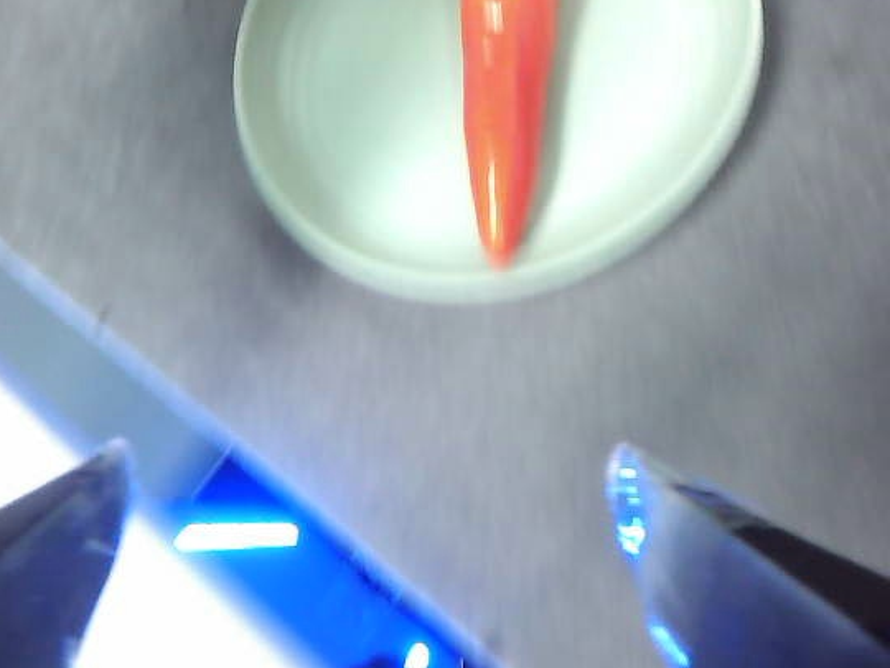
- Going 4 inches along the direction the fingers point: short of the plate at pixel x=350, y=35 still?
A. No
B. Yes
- B
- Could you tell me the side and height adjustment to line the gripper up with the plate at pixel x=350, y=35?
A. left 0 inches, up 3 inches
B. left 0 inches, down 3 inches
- A
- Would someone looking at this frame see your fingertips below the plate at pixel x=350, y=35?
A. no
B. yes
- B
